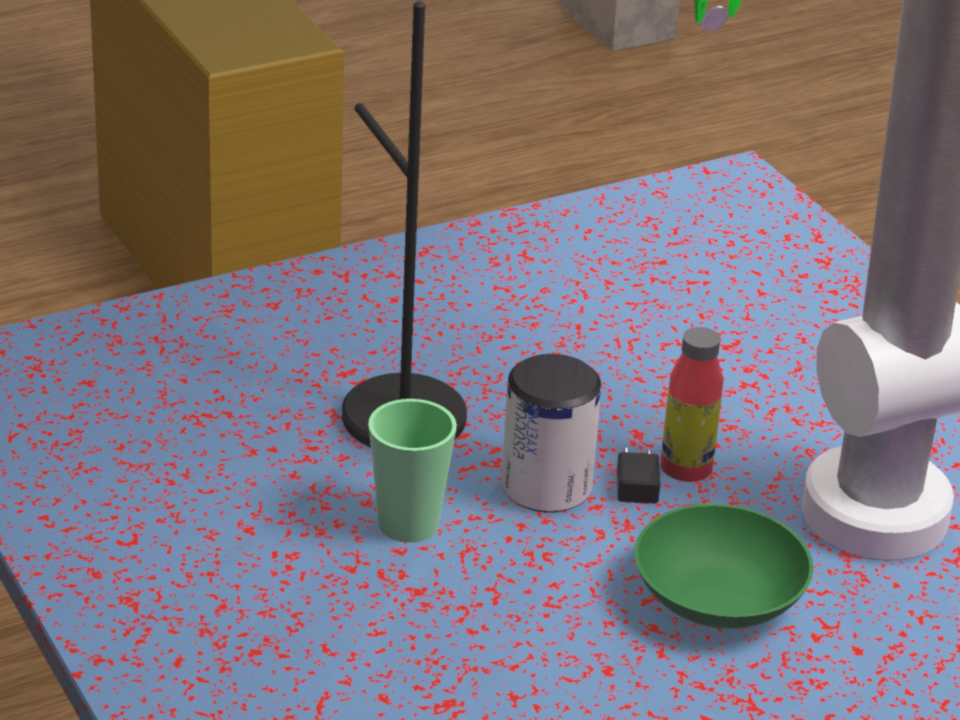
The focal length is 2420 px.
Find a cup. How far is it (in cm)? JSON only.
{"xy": [410, 466], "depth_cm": 185.8}
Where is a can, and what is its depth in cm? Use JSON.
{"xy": [550, 432], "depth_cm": 190.1}
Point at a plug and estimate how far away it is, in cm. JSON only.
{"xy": [638, 477], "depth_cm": 195.8}
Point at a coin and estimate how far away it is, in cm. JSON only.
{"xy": [714, 18], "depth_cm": 204.5}
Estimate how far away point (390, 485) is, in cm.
187.6
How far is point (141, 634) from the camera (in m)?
1.805
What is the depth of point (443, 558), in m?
1.896
